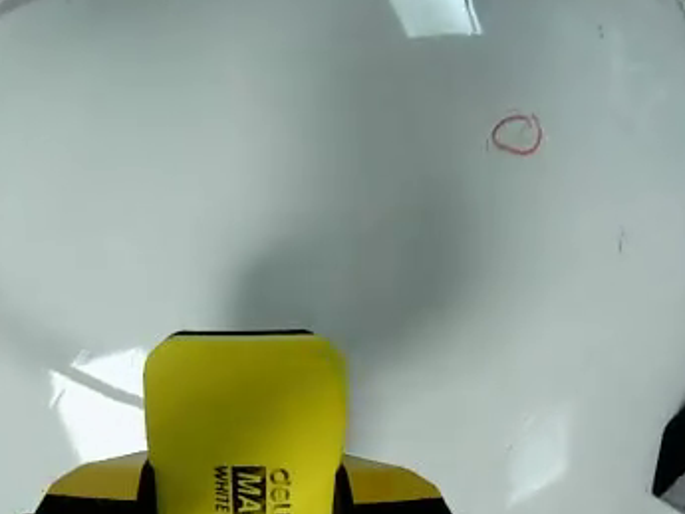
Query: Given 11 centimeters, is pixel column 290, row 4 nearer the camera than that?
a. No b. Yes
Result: a
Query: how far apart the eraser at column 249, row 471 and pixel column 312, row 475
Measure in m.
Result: 0.015 meters
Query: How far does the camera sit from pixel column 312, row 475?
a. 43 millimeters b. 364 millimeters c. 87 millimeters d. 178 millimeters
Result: c
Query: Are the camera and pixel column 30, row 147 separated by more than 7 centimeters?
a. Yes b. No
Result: a
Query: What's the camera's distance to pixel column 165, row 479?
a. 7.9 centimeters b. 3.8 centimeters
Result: a
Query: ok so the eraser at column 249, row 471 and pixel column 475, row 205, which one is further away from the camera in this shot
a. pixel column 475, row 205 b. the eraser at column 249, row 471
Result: a
